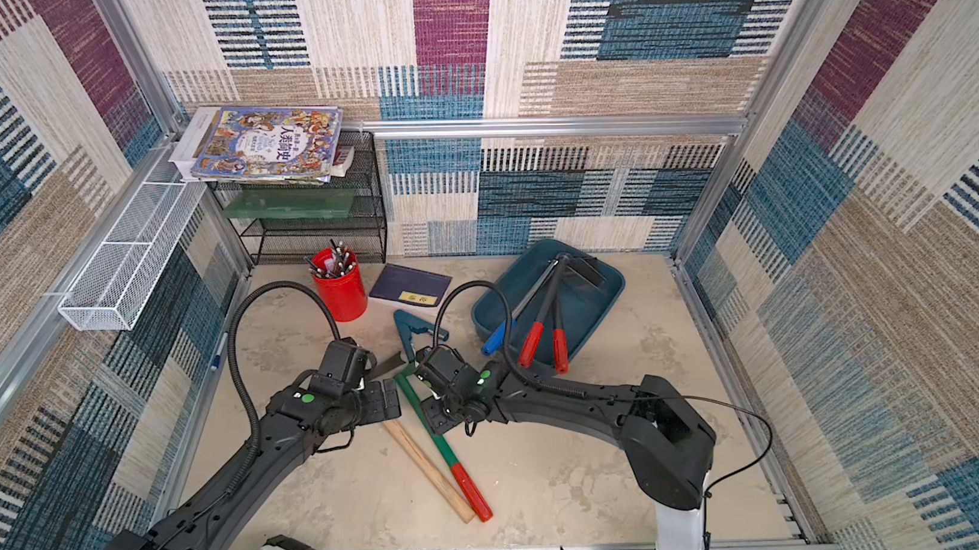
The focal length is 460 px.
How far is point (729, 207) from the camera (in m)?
1.062
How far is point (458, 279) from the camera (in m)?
1.199
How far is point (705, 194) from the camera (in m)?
1.104
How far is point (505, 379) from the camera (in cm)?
63.4
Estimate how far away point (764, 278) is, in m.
0.956
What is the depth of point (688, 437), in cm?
52.1
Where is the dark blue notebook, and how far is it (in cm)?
(401, 289), 115.8 cm
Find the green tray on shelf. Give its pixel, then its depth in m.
(344, 200), 1.037 m
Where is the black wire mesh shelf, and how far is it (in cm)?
(366, 215), 97.7 cm
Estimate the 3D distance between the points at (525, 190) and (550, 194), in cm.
6.6
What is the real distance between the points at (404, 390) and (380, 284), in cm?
32.9
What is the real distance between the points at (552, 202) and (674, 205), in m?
0.311
